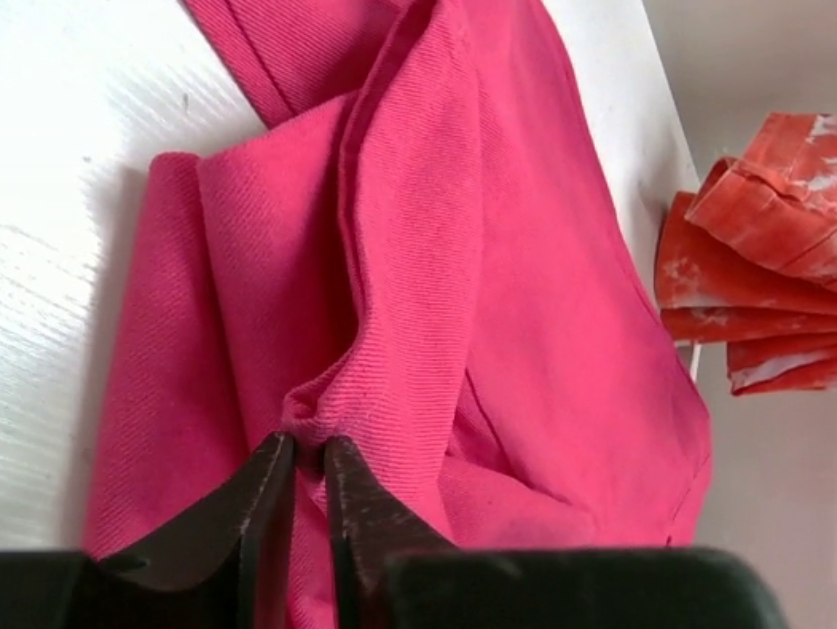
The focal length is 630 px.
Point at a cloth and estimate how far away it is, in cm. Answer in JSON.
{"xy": [746, 256], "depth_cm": 51.8}
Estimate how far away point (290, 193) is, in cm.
16.9
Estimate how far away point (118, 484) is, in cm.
16.3
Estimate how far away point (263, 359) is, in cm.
17.0
